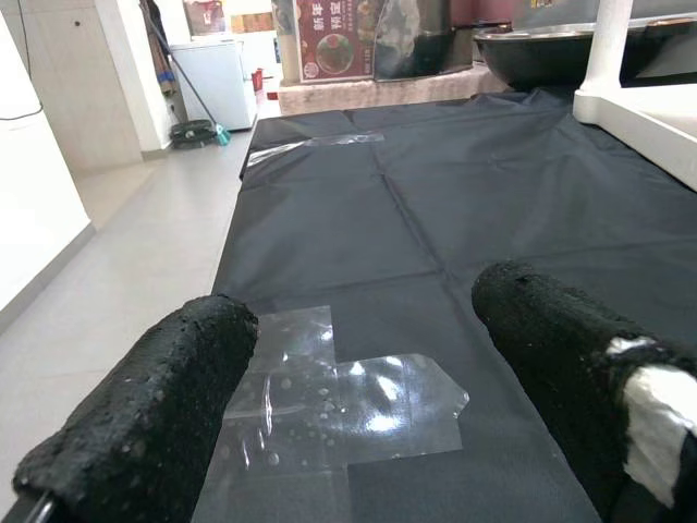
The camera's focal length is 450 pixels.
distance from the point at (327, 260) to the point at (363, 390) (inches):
5
